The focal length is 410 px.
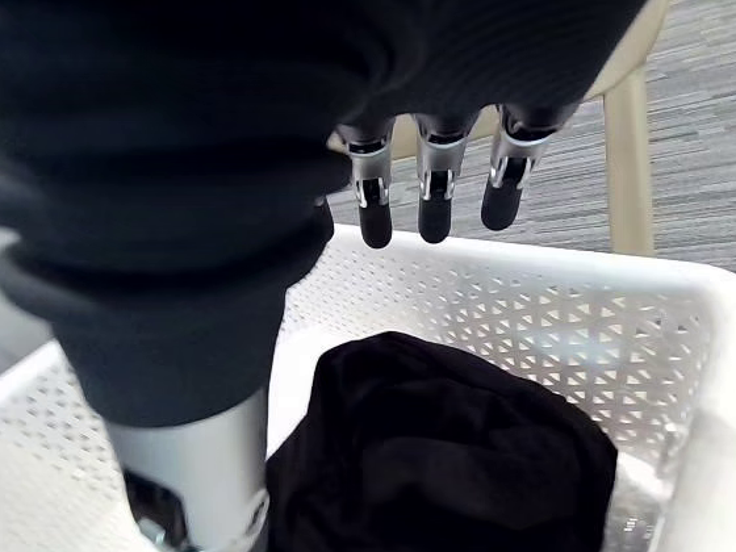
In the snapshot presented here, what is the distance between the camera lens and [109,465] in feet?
1.024

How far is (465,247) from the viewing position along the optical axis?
0.267 metres

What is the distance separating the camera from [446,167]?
6.54 inches

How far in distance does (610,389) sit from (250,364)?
239 mm

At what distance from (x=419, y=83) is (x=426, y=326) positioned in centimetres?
25.7

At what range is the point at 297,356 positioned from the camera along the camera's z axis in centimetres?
40.0

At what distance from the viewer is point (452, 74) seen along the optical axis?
0.249 ft

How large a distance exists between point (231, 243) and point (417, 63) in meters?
0.041

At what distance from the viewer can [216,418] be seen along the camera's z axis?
7.4cm

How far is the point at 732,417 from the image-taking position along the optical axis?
13.7 cm

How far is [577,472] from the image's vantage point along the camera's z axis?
0.713 ft

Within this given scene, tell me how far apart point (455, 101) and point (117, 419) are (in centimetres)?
8.6

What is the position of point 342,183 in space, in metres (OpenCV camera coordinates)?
(-0.004, -0.015, 0.070)

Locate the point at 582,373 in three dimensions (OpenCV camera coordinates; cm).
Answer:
(13.0, 5.9, 25.0)

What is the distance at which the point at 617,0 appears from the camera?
67 millimetres

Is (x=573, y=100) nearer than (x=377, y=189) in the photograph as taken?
Yes

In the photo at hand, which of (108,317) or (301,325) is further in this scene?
(301,325)

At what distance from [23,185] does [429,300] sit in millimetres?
270

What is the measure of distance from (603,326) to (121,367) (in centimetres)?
23.5

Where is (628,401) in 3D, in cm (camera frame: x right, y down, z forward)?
(15.0, 7.2, 23.7)

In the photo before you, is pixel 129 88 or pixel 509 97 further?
pixel 509 97

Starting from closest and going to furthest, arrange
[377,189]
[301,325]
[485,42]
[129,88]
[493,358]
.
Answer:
1. [129,88]
2. [485,42]
3. [377,189]
4. [493,358]
5. [301,325]

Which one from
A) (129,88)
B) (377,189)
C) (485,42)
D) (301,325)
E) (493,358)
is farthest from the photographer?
(301,325)
